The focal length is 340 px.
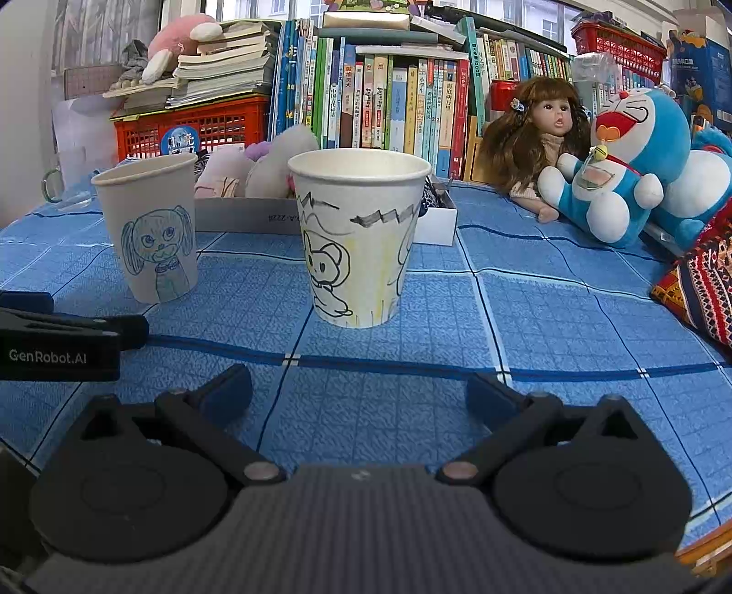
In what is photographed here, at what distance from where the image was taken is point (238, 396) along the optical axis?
0.113m

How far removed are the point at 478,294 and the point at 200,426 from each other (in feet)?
0.661

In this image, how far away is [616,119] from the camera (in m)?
0.299

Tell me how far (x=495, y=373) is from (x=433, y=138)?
0.533 meters

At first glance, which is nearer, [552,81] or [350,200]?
[350,200]

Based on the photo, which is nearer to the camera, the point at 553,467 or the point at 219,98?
the point at 553,467

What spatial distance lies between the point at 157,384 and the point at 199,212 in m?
0.200

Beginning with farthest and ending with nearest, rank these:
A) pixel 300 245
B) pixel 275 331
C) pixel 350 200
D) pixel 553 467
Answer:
pixel 300 245
pixel 275 331
pixel 350 200
pixel 553 467

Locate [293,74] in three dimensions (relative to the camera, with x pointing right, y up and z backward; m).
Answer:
(-0.121, 0.388, -0.509)

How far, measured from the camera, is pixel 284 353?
17.1cm

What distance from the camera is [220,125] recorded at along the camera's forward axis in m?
0.550

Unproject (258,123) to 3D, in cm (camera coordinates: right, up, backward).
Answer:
(-18.7, 30.5, -54.1)

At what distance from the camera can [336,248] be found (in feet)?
0.545

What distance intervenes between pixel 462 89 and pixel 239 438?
59.6 cm

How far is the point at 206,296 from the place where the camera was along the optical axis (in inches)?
8.43

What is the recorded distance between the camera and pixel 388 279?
18.3 cm

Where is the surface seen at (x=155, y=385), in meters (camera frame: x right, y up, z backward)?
(-0.102, -0.046, -0.142)

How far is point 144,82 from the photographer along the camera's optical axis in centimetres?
45.6

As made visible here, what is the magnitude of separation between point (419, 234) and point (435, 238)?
0.016 metres

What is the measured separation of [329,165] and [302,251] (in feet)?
0.312

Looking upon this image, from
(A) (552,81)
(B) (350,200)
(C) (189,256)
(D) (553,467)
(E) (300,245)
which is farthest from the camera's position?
(A) (552,81)

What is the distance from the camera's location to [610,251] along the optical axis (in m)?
0.335

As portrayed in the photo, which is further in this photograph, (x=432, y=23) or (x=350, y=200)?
(x=432, y=23)
